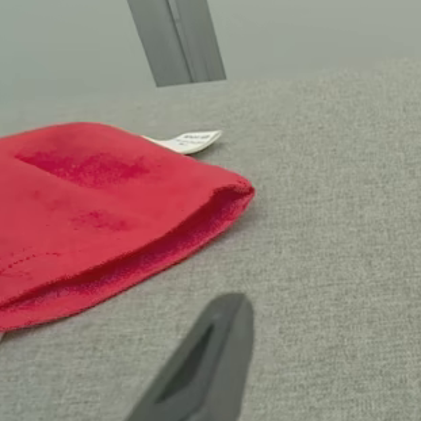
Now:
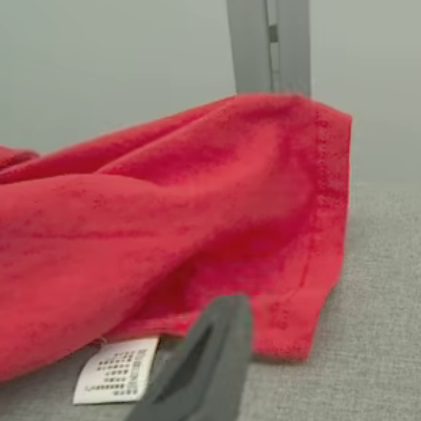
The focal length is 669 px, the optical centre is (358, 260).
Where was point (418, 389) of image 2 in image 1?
[304, 222]
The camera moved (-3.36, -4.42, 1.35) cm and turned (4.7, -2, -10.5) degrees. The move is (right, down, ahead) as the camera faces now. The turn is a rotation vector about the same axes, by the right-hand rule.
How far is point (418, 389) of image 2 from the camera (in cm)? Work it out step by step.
In image 1: (304, 222)
Lens distortion: small
Corrected for the turn = (304, 222) rotated by (-4.7, 2, 10.5) degrees = (330, 270)
Shift in y = 270 - 389 = -119 px
Pixels from centre = 270 - 260 = 10 px
Depth = (focal length * move down - pixels from centre * move ahead) / shift = (669 * (-4.42) - 10 * 1.35) / (-119) = (-2956.98 - 13.5) / (-119) = -2970.48 / (-119) = 25.0 cm
